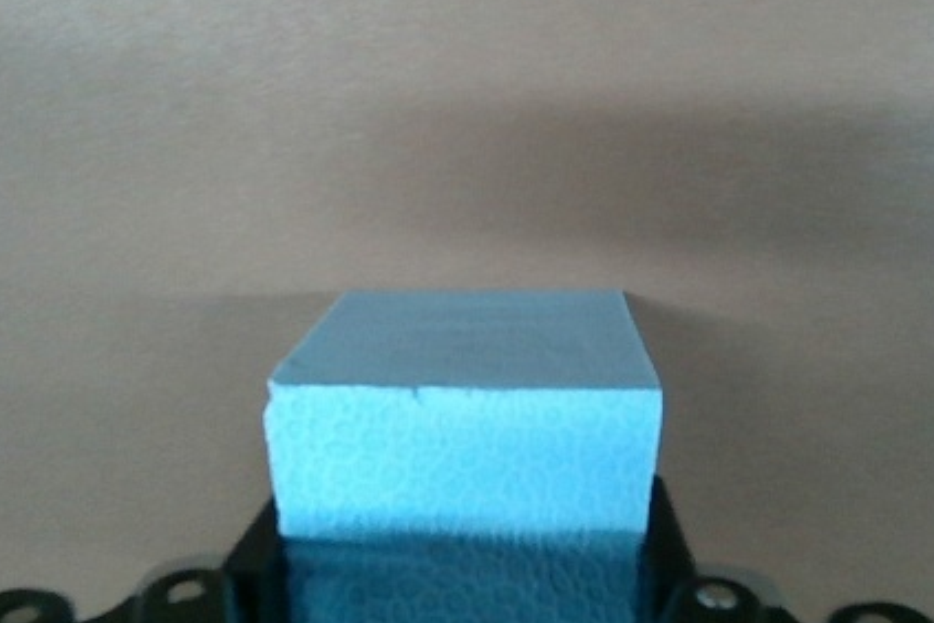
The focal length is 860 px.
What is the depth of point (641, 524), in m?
0.13
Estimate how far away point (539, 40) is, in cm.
17.5
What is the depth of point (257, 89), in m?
0.18
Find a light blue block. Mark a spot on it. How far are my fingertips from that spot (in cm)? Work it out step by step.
Where the fingertips would meet: at (474, 549), depth ≈ 16.4 cm
Light blue block: at (464, 436), depth ≈ 13.1 cm
Forward = object depth − fingertip depth = 13.1 − 16.4 = -3.3 cm
Right of the fingertips ≈ 0.1 cm
Down from the fingertips ≈ -3.0 cm
Distance = √(forward² + right² + down²) = √((-3.3)² + 0.1² + (-3.0)²) = 4.5 cm
